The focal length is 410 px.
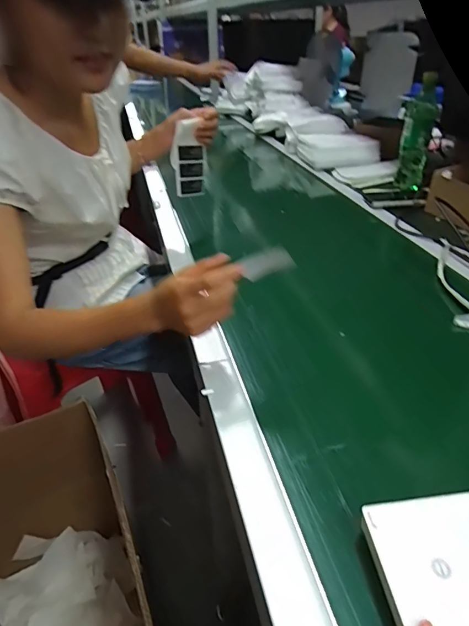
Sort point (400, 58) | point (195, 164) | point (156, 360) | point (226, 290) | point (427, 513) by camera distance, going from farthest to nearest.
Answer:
point (400, 58) > point (156, 360) > point (195, 164) > point (226, 290) > point (427, 513)

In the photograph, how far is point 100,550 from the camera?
1.002m

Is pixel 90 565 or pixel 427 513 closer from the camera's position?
pixel 427 513

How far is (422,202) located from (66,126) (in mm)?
729

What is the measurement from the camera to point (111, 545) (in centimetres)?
101.4

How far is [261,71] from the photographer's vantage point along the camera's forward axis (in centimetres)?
151.0

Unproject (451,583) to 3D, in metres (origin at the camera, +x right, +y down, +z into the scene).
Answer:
(0.145, 0.180, 0.273)

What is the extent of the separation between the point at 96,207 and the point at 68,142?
15.6 centimetres

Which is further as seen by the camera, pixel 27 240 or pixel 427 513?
pixel 27 240

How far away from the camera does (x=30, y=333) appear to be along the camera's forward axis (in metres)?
0.543

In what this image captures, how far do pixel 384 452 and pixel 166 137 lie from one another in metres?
0.772

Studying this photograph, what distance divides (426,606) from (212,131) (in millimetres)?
787

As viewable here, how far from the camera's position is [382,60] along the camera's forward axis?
1614 millimetres

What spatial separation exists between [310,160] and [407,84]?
2.593 ft

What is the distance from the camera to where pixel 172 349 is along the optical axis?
947mm

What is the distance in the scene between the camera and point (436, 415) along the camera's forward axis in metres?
0.733

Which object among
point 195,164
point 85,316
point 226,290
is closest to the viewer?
point 226,290

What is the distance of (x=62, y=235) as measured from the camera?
757mm

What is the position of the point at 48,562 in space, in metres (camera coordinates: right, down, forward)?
(-0.436, 0.585, 0.960)

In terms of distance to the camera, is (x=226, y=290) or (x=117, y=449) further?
(x=117, y=449)

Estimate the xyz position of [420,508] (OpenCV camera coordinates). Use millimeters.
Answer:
(142, 149, 311)

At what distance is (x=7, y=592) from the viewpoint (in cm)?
92.6

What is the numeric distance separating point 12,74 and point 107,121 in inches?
8.66
